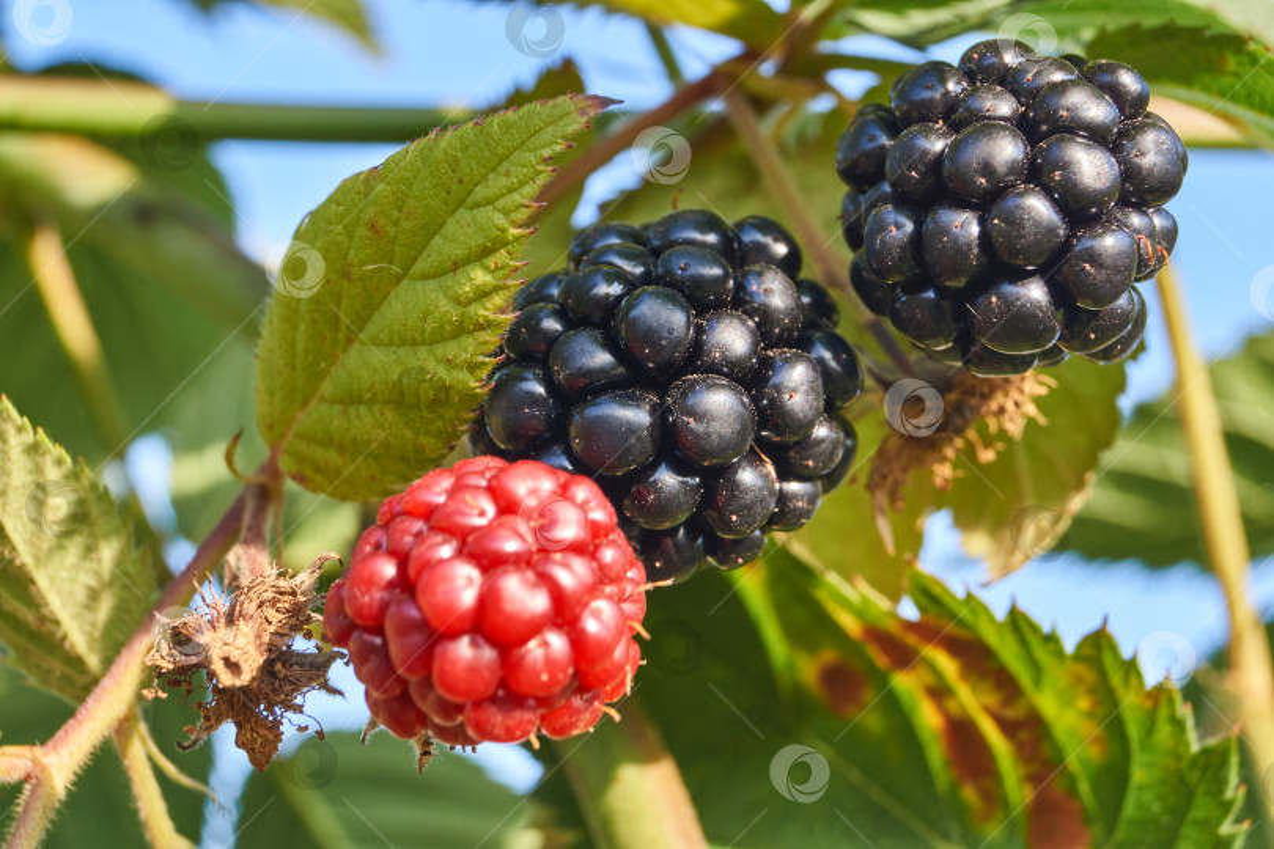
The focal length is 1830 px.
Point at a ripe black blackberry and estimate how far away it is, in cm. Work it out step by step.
Location: (681, 385)
Endpoints: (515, 297), (845, 474)
Span in pixels = √((845 − 515)² + (474 − 297)²) = 374 px
Actual span ≈ 2.1 cm
Distance = focal length × actual span ÷ span in pixels = 1830 × 2.1 ÷ 374 = 10.3 cm
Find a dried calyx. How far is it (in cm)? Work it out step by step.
Location: (246, 659)
Endpoints: (178, 744), (332, 554)
Span in pixels = √((332 − 178)² + (744 − 554)²) = 245 px
Actual span ≈ 1.3 cm
Distance = focal length × actual span ÷ span in pixels = 1830 × 1.3 ÷ 245 = 9.7 cm
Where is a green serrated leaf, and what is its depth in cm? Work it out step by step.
Location: (401, 301)
Endpoints: (298, 480), (524, 106)
Span in pixels = √((524 − 298)² + (480 − 106)²) = 437 px
Actual span ≈ 2.5 cm
Distance = focal length × actual span ÷ span in pixels = 1830 × 2.5 ÷ 437 = 10.5 cm
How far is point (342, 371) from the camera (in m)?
0.108
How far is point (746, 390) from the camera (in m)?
0.106
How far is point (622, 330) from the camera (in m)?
0.104
